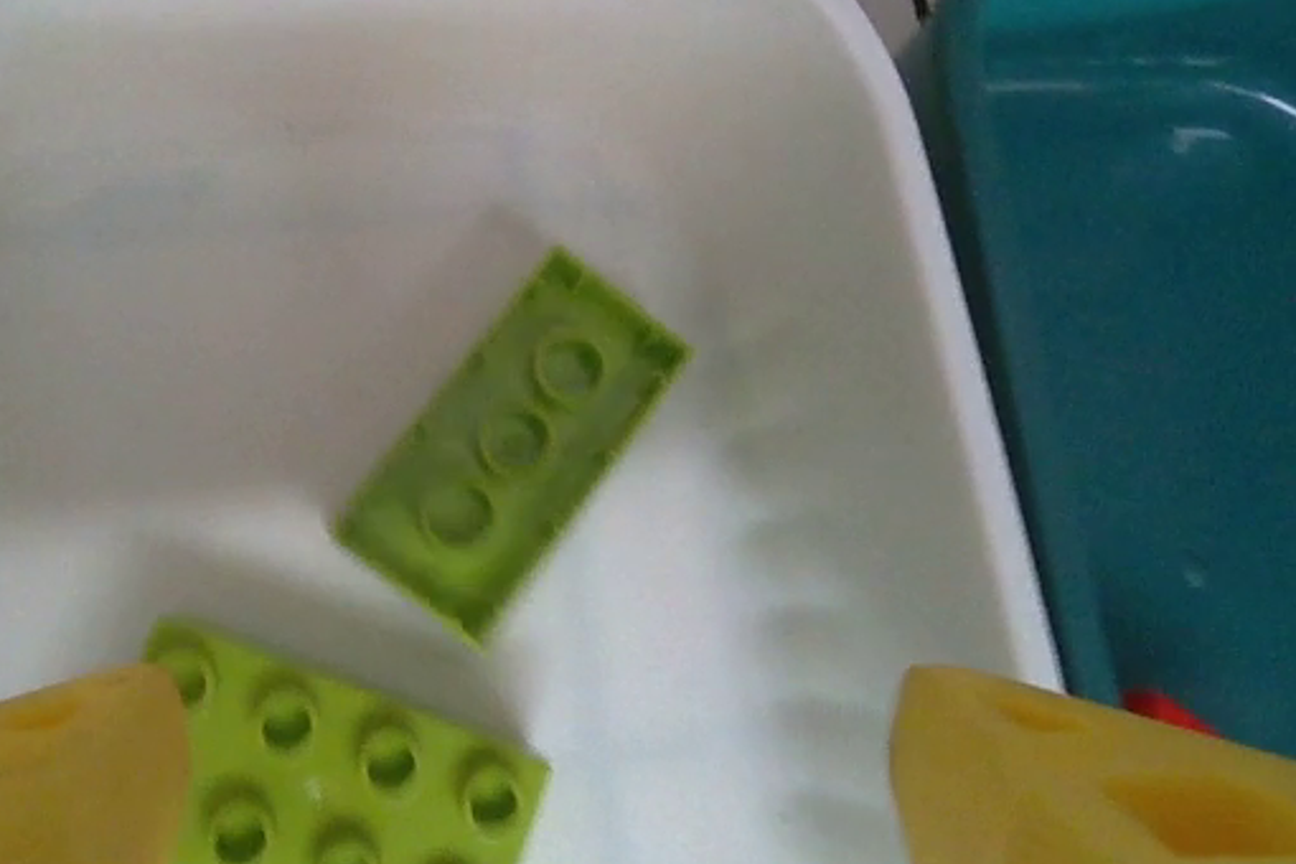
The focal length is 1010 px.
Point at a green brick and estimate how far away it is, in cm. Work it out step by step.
Position in the image: (476, 494)
Edges: (404, 586), (622, 292)
Apparent span = sqrt((622 - 404)^2 + (586 - 292)^2) = 366 px
Real span: about 6.2 cm
Depth = focal length * real span / apparent span = 1010 * 6.2 / 366 = 17.1 cm
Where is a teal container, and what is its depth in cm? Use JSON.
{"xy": [1119, 69], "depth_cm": 22.0}
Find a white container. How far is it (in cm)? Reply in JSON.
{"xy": [143, 151], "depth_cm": 17.8}
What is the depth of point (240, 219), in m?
0.181
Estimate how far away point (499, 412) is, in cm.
17.0
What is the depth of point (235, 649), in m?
0.147
